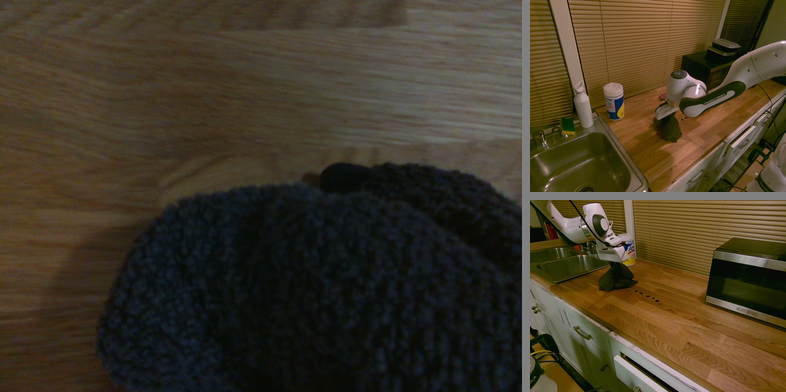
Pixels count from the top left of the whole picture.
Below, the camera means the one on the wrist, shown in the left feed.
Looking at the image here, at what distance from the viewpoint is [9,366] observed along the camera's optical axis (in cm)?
17.8

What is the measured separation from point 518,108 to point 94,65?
0.154 meters

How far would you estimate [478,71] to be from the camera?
212 millimetres

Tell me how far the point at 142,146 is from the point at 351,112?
75 mm

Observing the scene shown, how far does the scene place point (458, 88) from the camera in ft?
0.688

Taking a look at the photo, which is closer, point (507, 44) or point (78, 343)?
point (78, 343)

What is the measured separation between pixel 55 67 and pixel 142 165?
46mm

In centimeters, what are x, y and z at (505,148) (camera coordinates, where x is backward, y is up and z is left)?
(-20.6, 1.7, -8.9)

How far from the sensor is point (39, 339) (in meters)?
0.180

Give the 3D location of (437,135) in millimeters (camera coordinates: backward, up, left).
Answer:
(-205, 22, -64)

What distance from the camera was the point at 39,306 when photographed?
0.182m

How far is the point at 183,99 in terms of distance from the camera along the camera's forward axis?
20.0 cm

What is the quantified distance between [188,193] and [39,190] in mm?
48

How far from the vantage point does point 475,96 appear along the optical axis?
210 mm

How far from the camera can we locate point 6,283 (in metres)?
0.182
